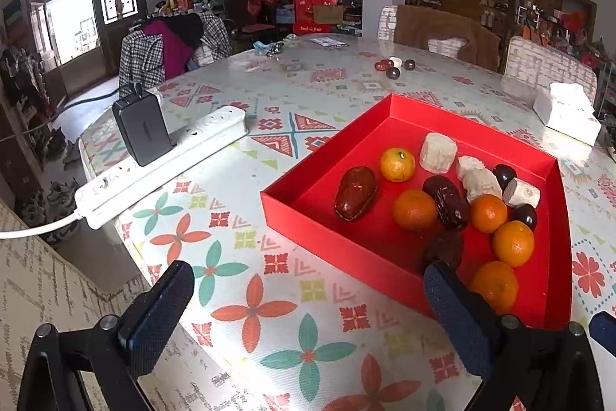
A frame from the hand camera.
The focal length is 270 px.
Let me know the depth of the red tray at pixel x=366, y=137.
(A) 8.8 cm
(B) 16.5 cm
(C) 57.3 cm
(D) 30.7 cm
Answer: D
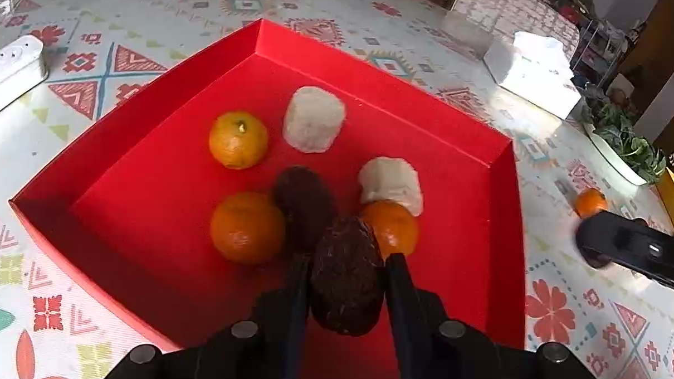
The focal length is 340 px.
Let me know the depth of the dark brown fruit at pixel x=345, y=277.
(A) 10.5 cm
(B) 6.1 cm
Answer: A
